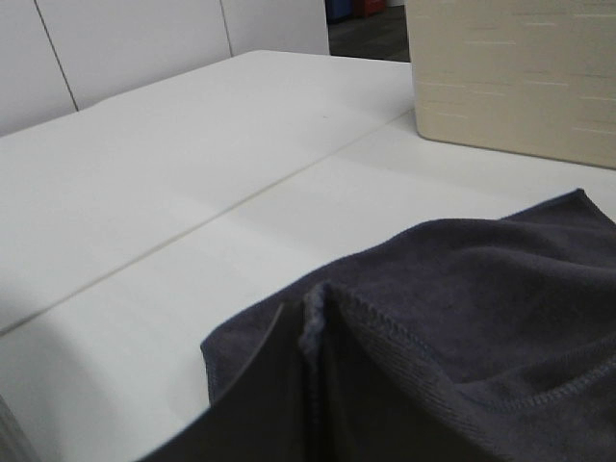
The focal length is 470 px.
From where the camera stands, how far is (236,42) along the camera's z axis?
1189 millimetres

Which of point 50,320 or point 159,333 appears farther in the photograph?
point 50,320

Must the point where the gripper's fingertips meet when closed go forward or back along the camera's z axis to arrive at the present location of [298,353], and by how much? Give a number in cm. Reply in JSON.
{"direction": "back", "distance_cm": 2.8}

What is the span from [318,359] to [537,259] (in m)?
0.277

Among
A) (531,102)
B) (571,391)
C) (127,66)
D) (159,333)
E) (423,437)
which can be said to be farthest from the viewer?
(127,66)

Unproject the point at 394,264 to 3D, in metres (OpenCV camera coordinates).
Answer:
(0.068, 0.042, 0.365)

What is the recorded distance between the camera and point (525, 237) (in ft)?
1.157

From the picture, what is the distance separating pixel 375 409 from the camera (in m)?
0.072

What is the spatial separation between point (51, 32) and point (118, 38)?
0.129 m

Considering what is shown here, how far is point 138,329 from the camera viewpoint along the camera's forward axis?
360mm

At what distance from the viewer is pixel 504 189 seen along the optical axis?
0.452 metres

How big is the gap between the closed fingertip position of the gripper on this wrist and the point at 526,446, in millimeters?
175

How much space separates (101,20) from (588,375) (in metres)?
1.001

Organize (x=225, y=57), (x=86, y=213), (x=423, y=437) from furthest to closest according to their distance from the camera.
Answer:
(x=225, y=57) > (x=86, y=213) > (x=423, y=437)

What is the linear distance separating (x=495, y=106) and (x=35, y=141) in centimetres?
70.9

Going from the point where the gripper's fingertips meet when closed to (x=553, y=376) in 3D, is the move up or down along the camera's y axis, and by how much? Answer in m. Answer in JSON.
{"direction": "down", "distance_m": 0.058}

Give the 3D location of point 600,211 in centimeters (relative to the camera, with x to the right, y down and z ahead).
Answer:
(23.7, 0.1, 38.7)

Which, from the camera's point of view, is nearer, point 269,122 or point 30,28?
point 269,122

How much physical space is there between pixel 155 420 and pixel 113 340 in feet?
0.293

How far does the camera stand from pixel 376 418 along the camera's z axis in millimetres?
69

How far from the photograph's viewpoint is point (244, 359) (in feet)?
0.995

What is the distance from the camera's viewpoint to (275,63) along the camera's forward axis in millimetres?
1023

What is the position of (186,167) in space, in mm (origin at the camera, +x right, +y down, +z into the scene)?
(-154, -54, 610)

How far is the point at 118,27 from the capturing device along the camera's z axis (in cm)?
97.6

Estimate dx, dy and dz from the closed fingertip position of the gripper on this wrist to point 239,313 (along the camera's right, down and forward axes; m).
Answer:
(-0.049, 0.044, 0.226)

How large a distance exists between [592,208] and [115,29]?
92.5 cm

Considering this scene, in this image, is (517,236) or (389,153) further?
(389,153)
